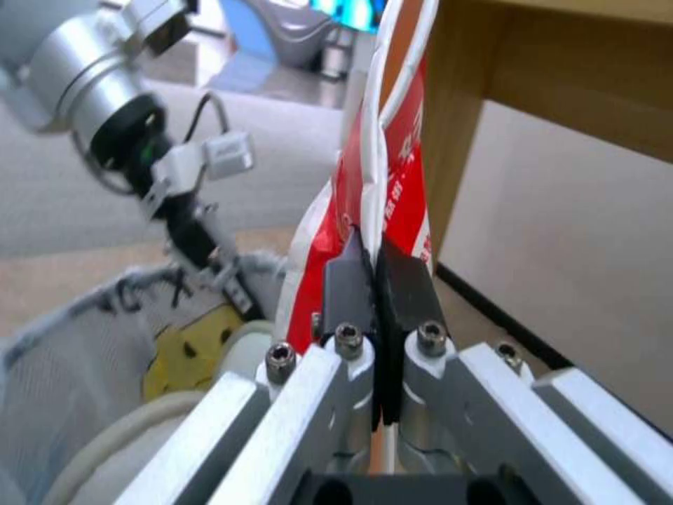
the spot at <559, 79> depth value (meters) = 0.870
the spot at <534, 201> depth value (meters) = 1.204
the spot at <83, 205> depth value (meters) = 1.178
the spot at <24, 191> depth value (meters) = 1.151
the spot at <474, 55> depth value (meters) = 0.880
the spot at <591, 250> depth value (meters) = 1.093
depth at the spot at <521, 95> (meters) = 0.951
